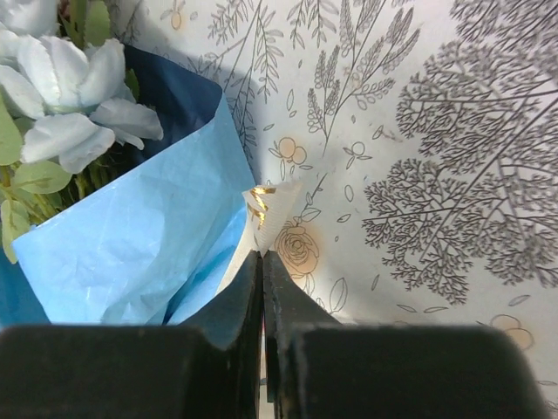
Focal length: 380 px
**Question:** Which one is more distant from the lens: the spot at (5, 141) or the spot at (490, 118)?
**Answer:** Of the spot at (5, 141) and the spot at (490, 118), the more distant from the viewpoint is the spot at (5, 141).

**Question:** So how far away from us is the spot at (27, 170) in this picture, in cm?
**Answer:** Measured from the camera, the spot at (27, 170) is 18.4 centimetres away.

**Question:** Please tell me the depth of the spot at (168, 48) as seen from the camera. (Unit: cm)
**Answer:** The spot at (168, 48) lies at roughly 21.2 centimetres from the camera.

